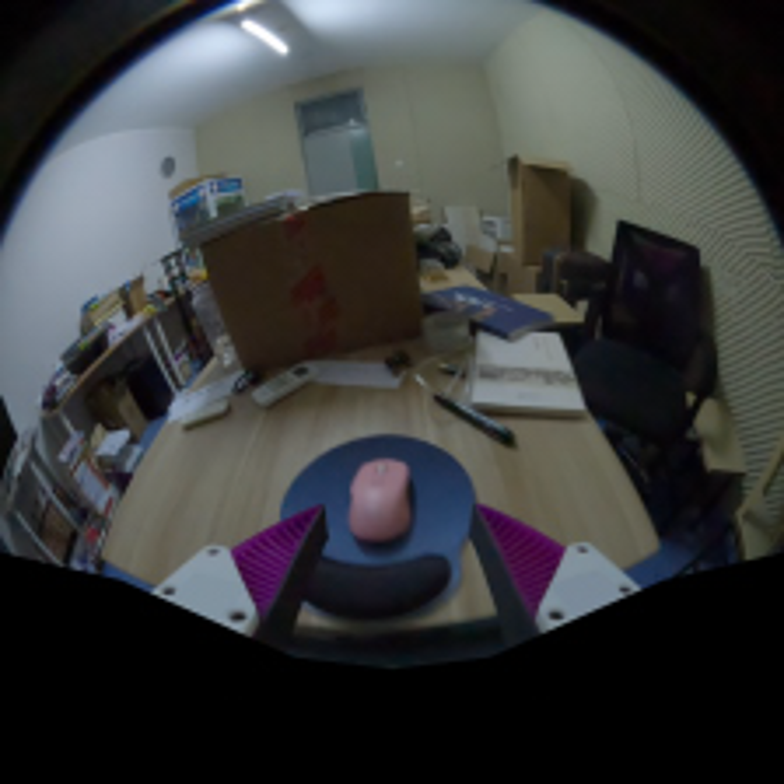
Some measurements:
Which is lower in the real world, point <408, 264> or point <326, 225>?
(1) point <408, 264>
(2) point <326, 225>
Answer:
(1) point <408, 264>
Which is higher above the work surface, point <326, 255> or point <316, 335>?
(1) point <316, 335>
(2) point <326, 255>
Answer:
(2) point <326, 255>
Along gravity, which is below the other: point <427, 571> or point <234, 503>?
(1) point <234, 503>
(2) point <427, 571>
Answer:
(1) point <234, 503>
